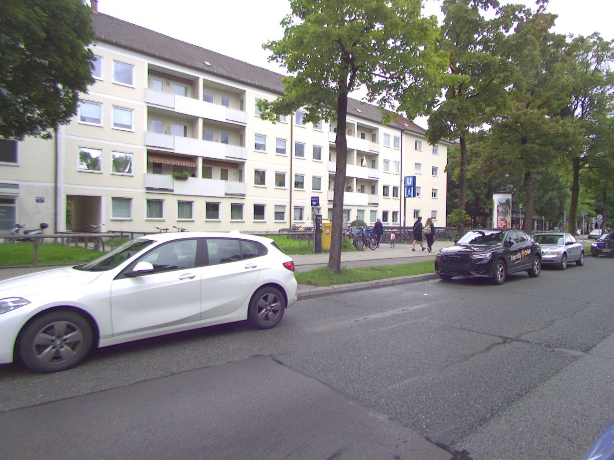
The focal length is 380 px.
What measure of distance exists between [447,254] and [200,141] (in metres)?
23.5

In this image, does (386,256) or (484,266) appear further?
(386,256)

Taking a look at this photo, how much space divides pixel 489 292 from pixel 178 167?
26.6 m

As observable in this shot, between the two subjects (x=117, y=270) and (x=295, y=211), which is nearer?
(x=117, y=270)

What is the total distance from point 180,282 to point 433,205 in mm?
50053

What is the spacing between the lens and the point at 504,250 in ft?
34.3

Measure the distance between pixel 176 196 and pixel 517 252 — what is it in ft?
78.3

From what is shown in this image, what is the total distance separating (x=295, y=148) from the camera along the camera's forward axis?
41.9 meters

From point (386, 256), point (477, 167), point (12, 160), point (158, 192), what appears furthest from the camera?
point (158, 192)

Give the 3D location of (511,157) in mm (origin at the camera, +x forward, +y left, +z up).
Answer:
(17620, -9599, 3285)

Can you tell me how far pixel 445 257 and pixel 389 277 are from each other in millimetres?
1767

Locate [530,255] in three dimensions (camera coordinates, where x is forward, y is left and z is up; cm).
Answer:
(1164, -693, -76)

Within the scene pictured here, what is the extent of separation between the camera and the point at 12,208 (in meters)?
22.6

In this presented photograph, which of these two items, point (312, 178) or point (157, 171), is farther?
point (312, 178)

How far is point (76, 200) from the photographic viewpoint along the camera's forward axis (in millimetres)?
31621

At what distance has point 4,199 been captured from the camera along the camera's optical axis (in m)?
22.4

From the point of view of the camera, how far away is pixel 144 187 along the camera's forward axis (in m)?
27.1

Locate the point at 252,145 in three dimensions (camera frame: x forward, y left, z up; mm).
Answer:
(32675, 4642, 6882)

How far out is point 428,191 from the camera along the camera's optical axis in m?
50.4

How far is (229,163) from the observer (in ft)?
107

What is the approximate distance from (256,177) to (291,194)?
3.73 meters

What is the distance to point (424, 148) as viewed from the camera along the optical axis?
49.5 m

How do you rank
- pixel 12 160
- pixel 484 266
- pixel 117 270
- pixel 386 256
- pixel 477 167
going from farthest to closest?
pixel 12 160
pixel 477 167
pixel 386 256
pixel 484 266
pixel 117 270
